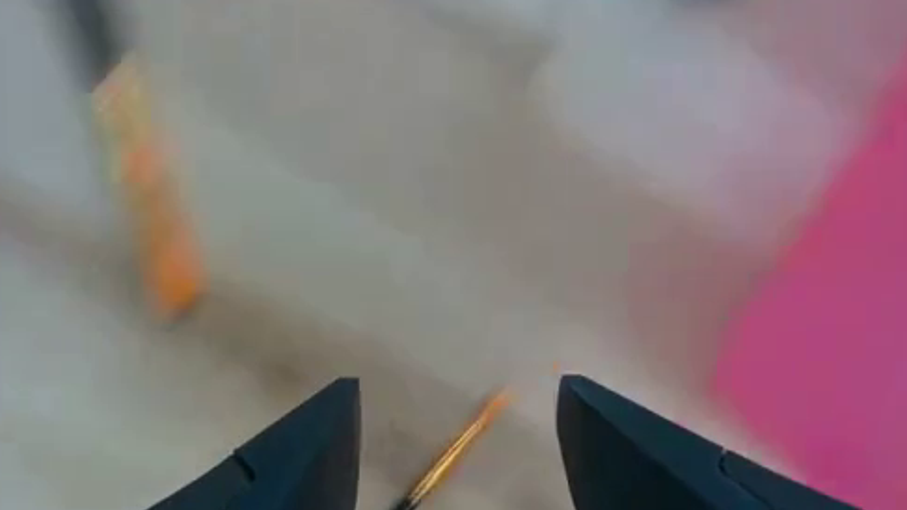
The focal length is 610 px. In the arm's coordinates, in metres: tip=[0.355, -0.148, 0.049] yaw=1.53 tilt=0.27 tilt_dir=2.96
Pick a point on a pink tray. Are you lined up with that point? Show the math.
Pink tray: at (894, 293)
Spot straight below the gripper: (446, 350)
Gap right in the image ≈ 0.131 m
Gap up in the image ≈ 0.015 m
Image right, in the arm's axes = (cos(yaw), sin(yaw)) = (cos(1.53), sin(1.53)) = (0.041, 0.999)
Image up, in the arm's axes = (-sin(yaw), cos(yaw)) = (-0.999, 0.041)
Move = gap right · image right + gap up · image up = 0.131 · (0.041, 0.999) + 0.015 · (-0.999, 0.041) = (-0.010, 0.131) m
Target = tip + move = (0.355, -0.148) + (-0.010, 0.131) = (0.345, -0.017) m
Length of the move = √((-0.010)² + 0.131²) = 0.131 m
Lined up (within 0.02 m)? 0.131 ≥ 0.02, so no
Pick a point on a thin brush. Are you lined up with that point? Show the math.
Thin brush: at (429, 475)
Spot straight below the gripper: (446, 350)
Gap right in the image ≈ -0.005 m
Gap up in the image ≈ -0.036 m
Image right, in the arm's axes = (cos(yaw), sin(yaw)) = (cos(1.53), sin(1.53)) = (0.041, 0.999)
Image up, in the arm's axes = (-sin(yaw), cos(yaw)) = (-0.999, 0.041)
Move = gap right · image right + gap up · image up = -0.005 · (0.041, 0.999) + (-0.036) · (-0.999, 0.041) = (0.036, -0.006) m
Target = tip + move = (0.355, -0.148) + (0.036, -0.006) = (0.391, -0.154) m
Length of the move = √(0.036² + (-0.006)²) = 0.036 m
Lined up (within 0.02 m)? 0.036 ≥ 0.02, so no
